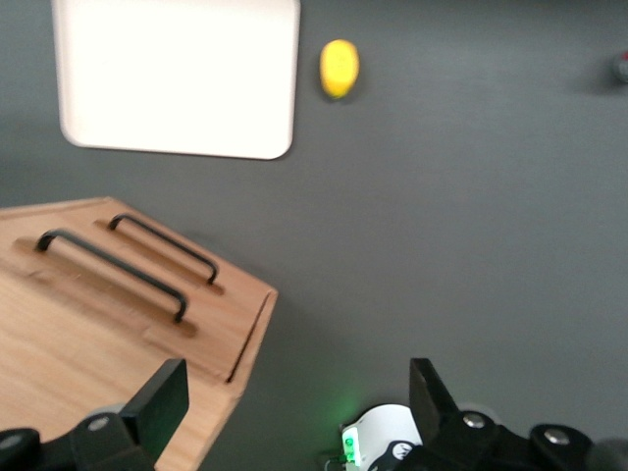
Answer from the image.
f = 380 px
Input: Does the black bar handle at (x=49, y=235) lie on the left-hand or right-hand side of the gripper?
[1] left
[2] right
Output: 1
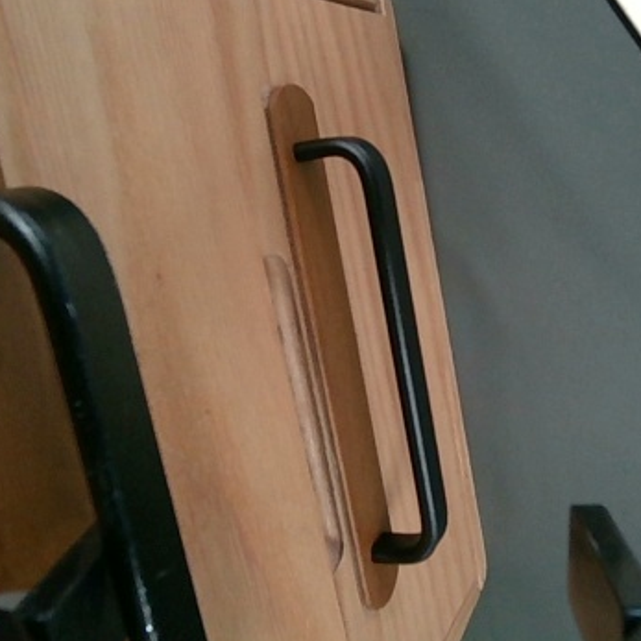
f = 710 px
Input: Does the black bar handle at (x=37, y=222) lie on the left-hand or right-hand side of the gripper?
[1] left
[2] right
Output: 1
